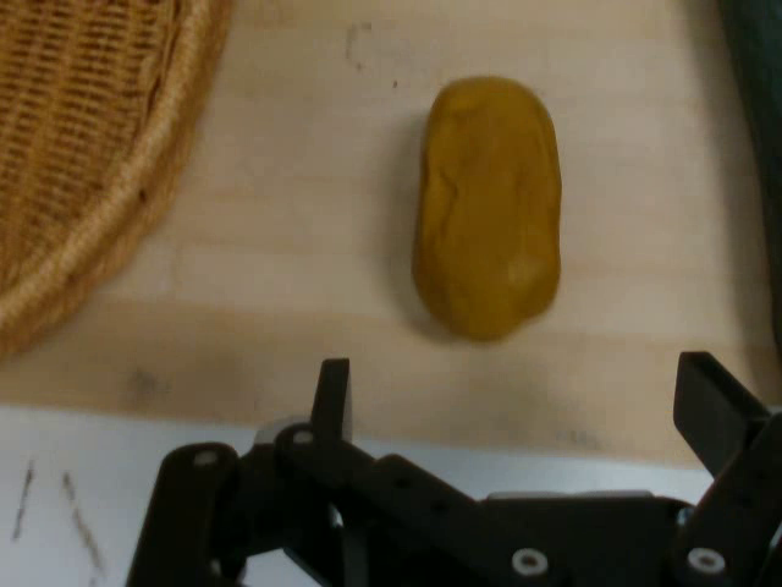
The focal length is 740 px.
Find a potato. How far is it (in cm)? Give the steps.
Pixel: (490, 204)
Endpoints: (485, 341), (489, 76)
Span in pixels = √((489 − 485)² + (341 − 76)²) = 265 px
Real span ≈ 8.9 cm
Distance = focal length × real span ÷ span in pixels = 740 × 8.9 ÷ 265 = 24.9 cm
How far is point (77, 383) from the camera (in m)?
0.279
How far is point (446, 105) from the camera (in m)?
0.247
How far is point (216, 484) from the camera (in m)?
0.120
